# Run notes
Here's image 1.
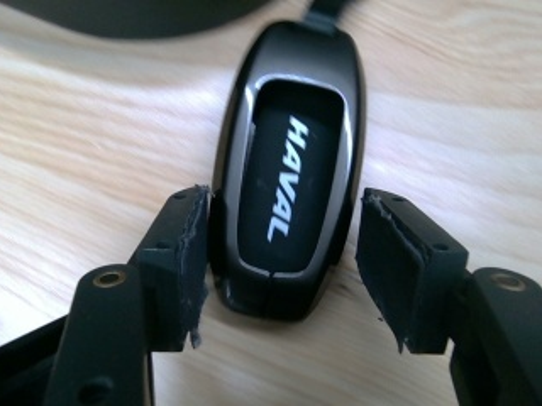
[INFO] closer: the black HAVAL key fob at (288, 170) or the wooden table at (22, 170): the black HAVAL key fob
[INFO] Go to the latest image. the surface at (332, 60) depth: 9.4 centimetres
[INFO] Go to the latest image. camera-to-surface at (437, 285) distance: 7.1 centimetres
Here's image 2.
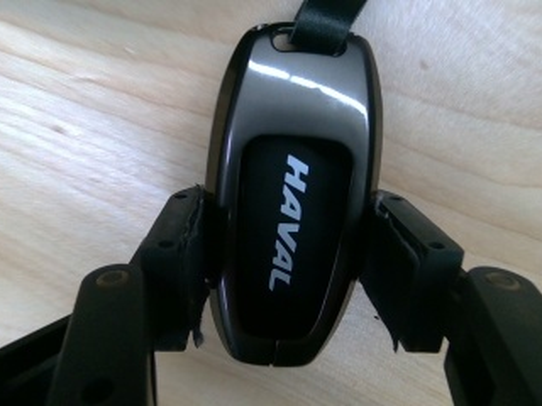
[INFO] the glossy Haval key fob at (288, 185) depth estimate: 7.8 centimetres
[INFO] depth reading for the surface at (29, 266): 11.2 centimetres
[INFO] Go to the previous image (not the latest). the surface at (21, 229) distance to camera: 11.0 centimetres
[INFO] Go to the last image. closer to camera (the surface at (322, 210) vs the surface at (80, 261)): the surface at (322, 210)
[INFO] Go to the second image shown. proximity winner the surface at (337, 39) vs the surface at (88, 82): the surface at (337, 39)
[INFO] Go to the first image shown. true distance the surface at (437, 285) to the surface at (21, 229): 11.6 centimetres
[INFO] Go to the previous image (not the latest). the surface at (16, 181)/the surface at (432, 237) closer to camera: the surface at (432, 237)
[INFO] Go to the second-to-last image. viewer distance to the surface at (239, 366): 10.8 centimetres
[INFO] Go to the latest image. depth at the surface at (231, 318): 8.6 centimetres
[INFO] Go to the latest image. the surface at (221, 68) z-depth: 9.7 centimetres
